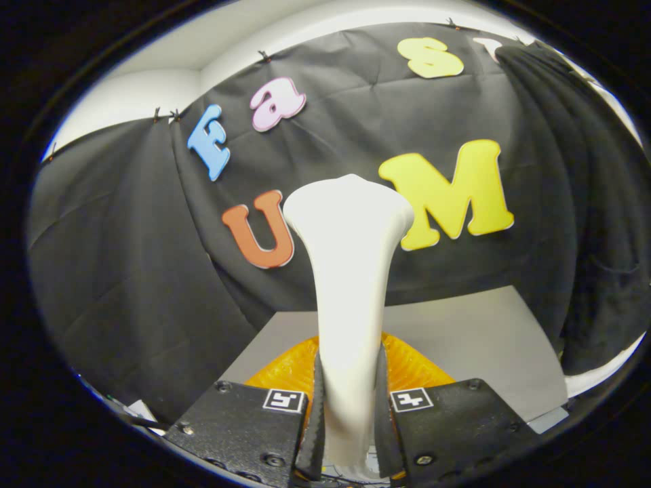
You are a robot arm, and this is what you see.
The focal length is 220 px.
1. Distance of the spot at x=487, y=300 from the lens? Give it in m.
0.318 m.
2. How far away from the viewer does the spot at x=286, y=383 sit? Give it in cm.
7.5 cm.
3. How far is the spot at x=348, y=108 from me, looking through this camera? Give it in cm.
51.1 cm.
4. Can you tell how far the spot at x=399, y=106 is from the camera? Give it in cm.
46.9 cm.
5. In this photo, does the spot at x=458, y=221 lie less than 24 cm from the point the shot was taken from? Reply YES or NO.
NO.
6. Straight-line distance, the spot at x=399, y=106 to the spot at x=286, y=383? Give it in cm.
68.3 cm.
